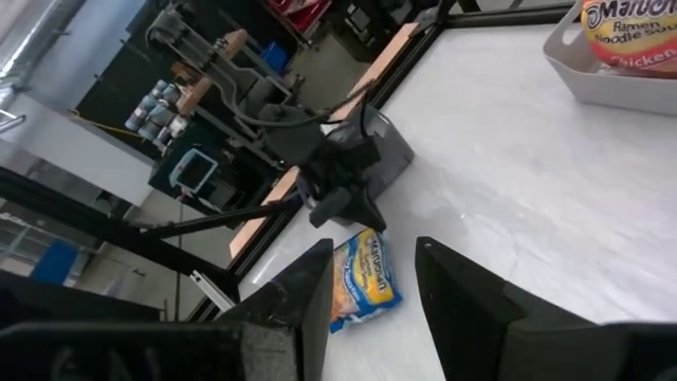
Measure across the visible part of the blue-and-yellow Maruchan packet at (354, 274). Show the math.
Real size ≈ 11.6 cm
Edge pixels: (346, 242), (367, 319)
Apparent size = √((367 − 346)² + (319 − 242)²) = 80 px
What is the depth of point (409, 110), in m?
0.641
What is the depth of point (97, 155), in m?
4.288
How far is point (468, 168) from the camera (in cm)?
46.7
